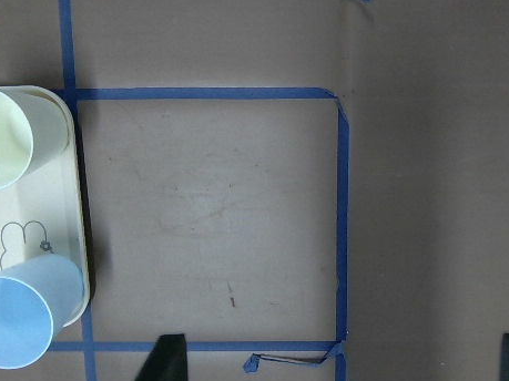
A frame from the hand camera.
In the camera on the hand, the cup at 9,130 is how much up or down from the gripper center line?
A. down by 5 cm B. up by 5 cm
B

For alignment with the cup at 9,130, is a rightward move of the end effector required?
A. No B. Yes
A

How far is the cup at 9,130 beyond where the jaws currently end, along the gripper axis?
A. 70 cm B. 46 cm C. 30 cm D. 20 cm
C

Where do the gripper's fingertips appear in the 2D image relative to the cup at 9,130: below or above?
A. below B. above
A

